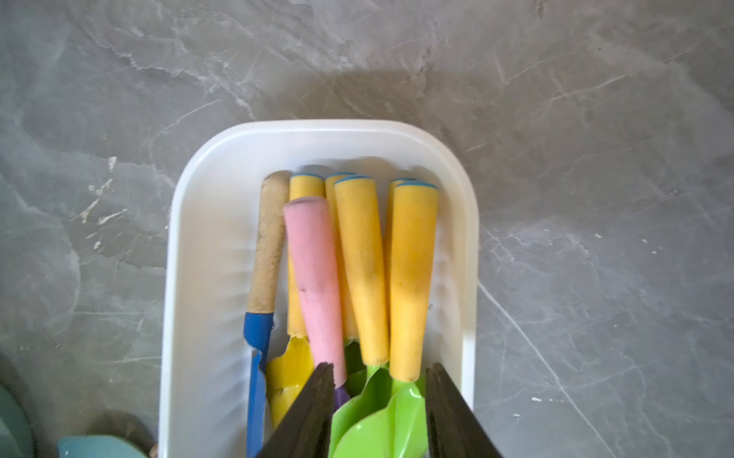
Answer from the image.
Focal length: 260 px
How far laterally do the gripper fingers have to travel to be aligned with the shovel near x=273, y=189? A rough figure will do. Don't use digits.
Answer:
Left: seven centimetres.
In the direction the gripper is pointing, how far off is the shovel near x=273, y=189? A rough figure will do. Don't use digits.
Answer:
Eleven centimetres.
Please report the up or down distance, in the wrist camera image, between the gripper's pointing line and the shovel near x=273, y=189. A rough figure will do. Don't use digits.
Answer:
Up: three centimetres.
